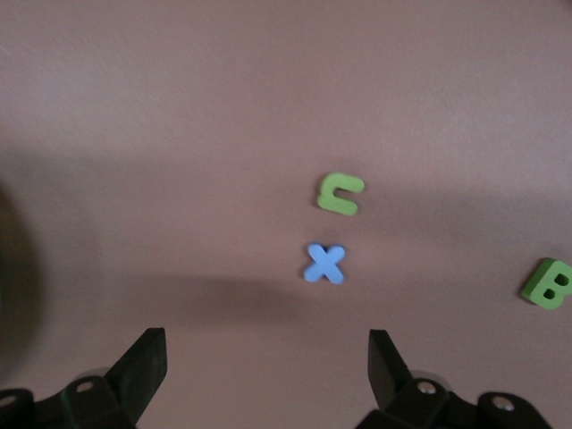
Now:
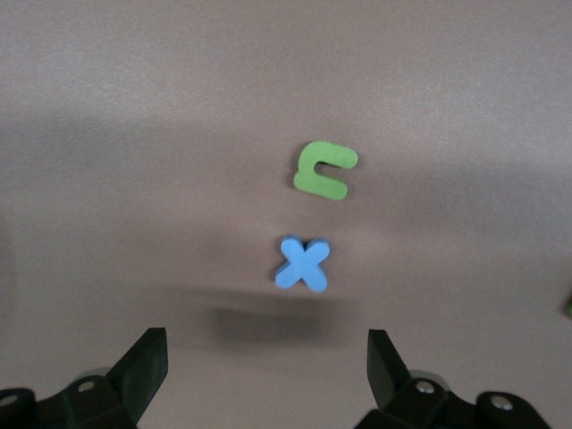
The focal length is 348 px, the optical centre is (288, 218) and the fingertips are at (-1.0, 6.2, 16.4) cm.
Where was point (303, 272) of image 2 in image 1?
[325, 269]
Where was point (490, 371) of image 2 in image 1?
[464, 344]
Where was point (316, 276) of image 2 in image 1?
[335, 272]
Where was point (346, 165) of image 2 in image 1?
[355, 190]
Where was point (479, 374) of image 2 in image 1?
[456, 346]
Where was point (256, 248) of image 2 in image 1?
[289, 252]
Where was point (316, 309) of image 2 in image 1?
[335, 297]
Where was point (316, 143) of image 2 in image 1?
[333, 174]
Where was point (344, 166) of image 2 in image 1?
[354, 191]
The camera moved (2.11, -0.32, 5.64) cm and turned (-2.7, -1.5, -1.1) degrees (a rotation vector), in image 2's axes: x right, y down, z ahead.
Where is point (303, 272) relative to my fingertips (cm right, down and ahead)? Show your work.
In image 1: (325, 269)
Lens distortion: small
Corrected for the turn = (325, 269) rotated by (2.7, 1.5, 1.1) degrees = (333, 253)
Parallax in x = 333 − 303 = 30 px
Pixels from centre = 333 − 288 = 45 px
Depth = (focal length × move right − pixels from centre × move ahead) ÷ parallax = (348 × 2.11 − 45 × 5.64) ÷ 30 = (734.28 − 253.8) ÷ 30 = 480.48 ÷ 30 = 16.0 cm
Right of the camera = (x − centre x) × depth ÷ focal length = (303 − 288) × 16.0 ÷ 348 = 0.7 cm
Down from the camera = (y − centre y) × depth ÷ focal length = (272 − 218) × 16.0 ÷ 348 = 2.5 cm
From the fingertips = (right, down, depth) − fingertips = (0.7, 2.5, 16.0) − (-1.0, 6.2, 16.4) = (1.7, -3.7, -0.4) cm
Is that point where the fingertips would close? no
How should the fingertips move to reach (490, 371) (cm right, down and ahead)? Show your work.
In image 1: (464, 344)
Lens distortion: small
Corrected for the turn = (464, 344) rotated by (2.7, 1.5, 1.1) degrees = (470, 331)
Parallax in y = 331 − 371 = -40 px
Pixels from centre = 331 − 218 = 113 px
Depth = (focal length × move down − pixels from centre × move ahead) ÷ parallax = (348 × (-0.32) − 113 × 5.64) ÷ (-40) = (-111.36 − 637.32) ÷ (-40) = -748.68 ÷ (-40) = 18.7 cm
Right of the camera ≈ 11.0 cm
Down from the camera ≈ 8.3 cm
From the fingertips = (right, down, depth) − fingertips = (11.0, 8.3, 18.7) − (-1.0, 6.2, 16.4) = (12.0, 2.1, 2.3) cm
Is that point where the fingertips would close? no
